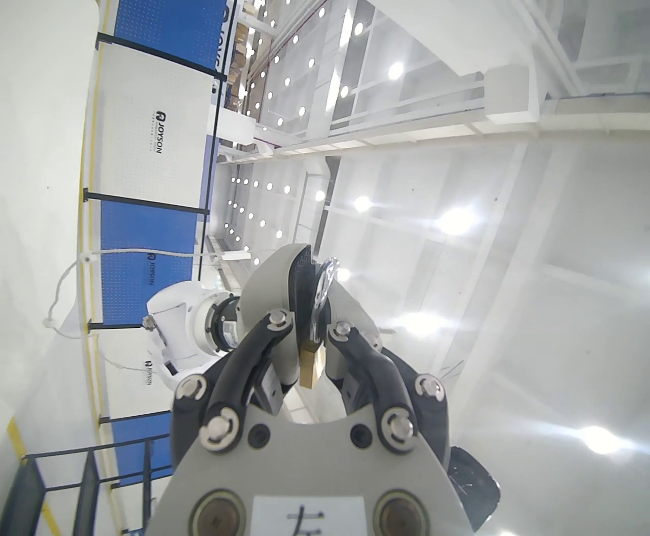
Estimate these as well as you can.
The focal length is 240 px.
distance from camera to point (192, 138) (m): 2.65
deeper of point (223, 9) and point (533, 468): point (533, 468)
point (126, 453) distance from viewpoint (m): 3.62
